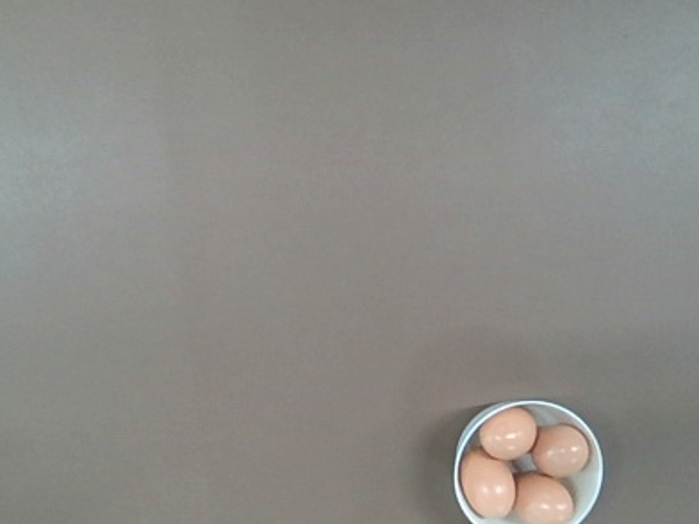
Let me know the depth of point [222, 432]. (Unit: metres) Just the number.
0.569

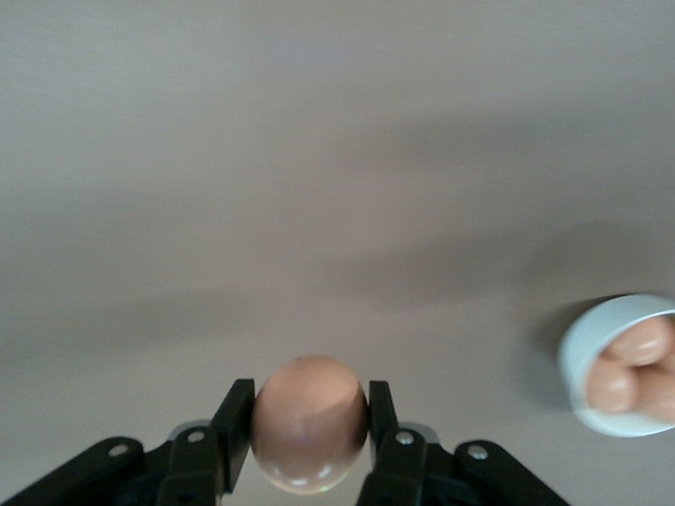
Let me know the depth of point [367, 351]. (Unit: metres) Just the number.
0.341

